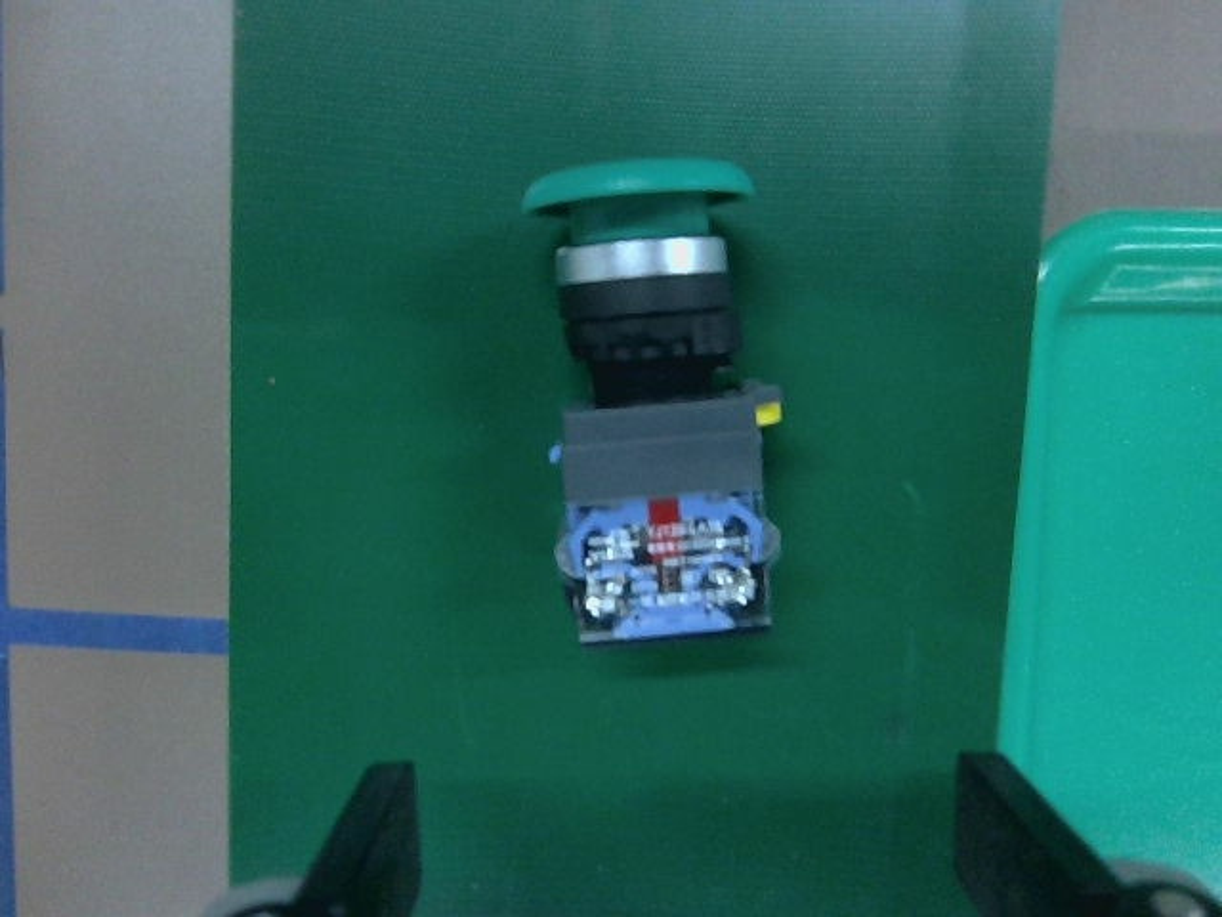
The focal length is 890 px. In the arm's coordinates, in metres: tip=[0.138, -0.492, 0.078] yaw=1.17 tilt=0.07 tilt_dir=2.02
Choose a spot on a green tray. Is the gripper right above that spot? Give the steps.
Green tray: pixel (1114, 644)
Where the gripper would land: (670, 742)
Error right in the picture ≈ 0.131 m
Error up in the picture ≈ -0.002 m
Picture right, in the arm's axes = (cos(yaw), sin(yaw)) = (cos(1.17), sin(1.17)) = (0.390, 0.921)
Picture up, in the arm's axes = (-sin(yaw), cos(yaw)) = (-0.921, 0.390)
Move = error right × picture right + error up × picture up = 0.131 × (0.390, 0.921) + (-0.002) × (-0.921, 0.390) = (0.053, 0.120) m
Goal = tip + move = (0.138, -0.492) + (0.053, 0.120) = (0.191, -0.372) m
Length of the move = √(0.053² + 0.120²) = 0.131 m
Lined up (within 0.02 m)? 0.131 ≥ 0.02, so no
